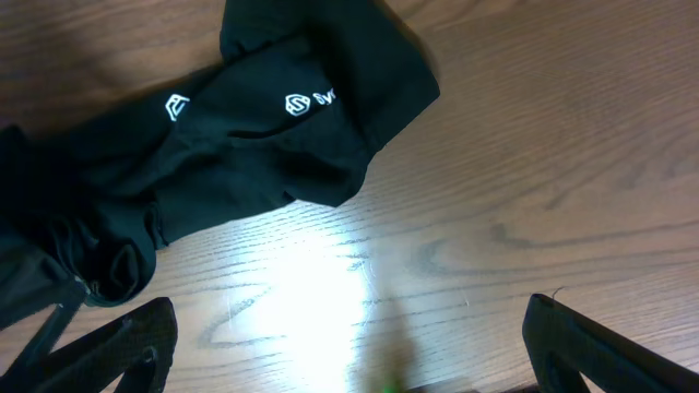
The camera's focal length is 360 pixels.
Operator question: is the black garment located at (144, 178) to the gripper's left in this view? Yes.
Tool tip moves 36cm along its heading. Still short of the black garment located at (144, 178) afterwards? No.
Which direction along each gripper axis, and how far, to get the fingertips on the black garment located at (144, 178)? Left: 16.2cm; down: 3.3cm; forward: 18.8cm.
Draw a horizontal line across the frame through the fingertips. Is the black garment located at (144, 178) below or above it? Above.
